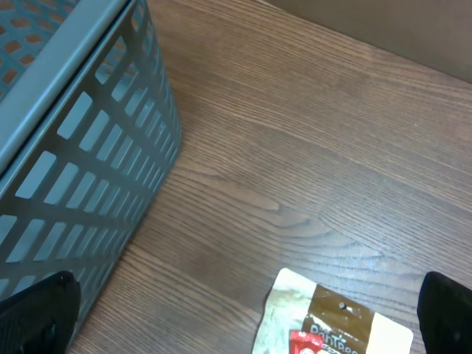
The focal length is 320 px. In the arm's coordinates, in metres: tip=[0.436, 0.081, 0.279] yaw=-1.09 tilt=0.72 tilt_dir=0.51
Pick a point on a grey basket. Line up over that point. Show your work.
Grey basket: pixel (48, 147)
Spot straight below the gripper: (248, 271)
Error right in the picture ≈ -0.104 m
Error up in the picture ≈ 0.066 m
Picture right, in the arm's axes = (cos(yaw), sin(yaw)) = (cos(-1.09), sin(-1.09)) = (0.462, -0.887)
Picture up, in the arm's axes = (-sin(yaw), cos(yaw)) = (0.887, 0.462)
Move = error right · picture right + error up · picture up = -0.104 · (0.462, -0.887) + 0.066 · (0.887, 0.462) = (0.010, 0.123) m
Goal = tip + move = (0.436, 0.081) + (0.010, 0.123) = (0.446, 0.204) m
Length of the move = √(0.010² + 0.123²) = 0.123 m
Lined up before the move (within 0.02 m)? 0.123 ≥ 0.02, so no
